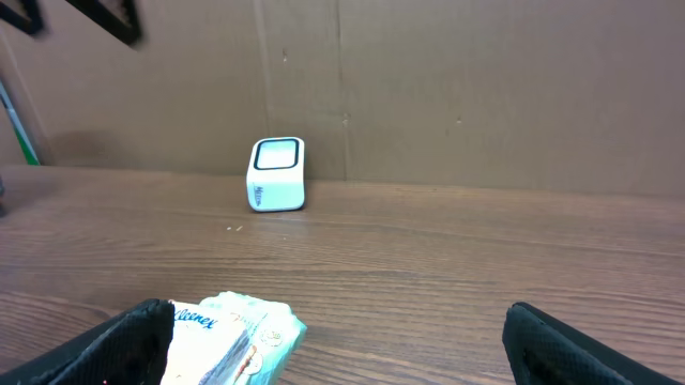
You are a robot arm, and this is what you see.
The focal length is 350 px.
Reading the photo as a north-up map, which of the white scanner or the packet at (x=230, y=337) would you reach first when walking in from its southern edge?
A) the packet
B) the white scanner
Answer:
A
If someone viewed this photo upside down, would the packet at (x=230, y=337) look higher than the white scanner to them?
A) yes
B) no
Answer:
A
If depth is the z coordinate along the optical axis, pointing away from the lens, is the depth of the white scanner higher than that of the packet at (x=230, y=337)?
A) no
B) yes
Answer:
B
Suppose a laser rangefinder on the camera measures both. Which reflection returns sooner, the white scanner or the packet at (x=230, y=337)?
A) the packet
B) the white scanner
Answer:
A
